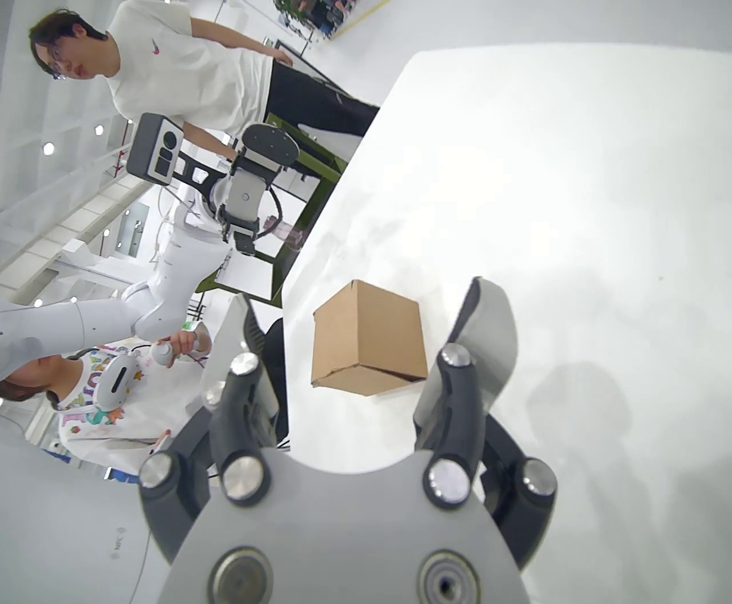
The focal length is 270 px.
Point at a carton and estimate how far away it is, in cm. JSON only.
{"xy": [366, 337], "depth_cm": 23.2}
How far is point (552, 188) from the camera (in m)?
0.204
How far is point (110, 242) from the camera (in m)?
4.678
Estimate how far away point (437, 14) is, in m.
1.543
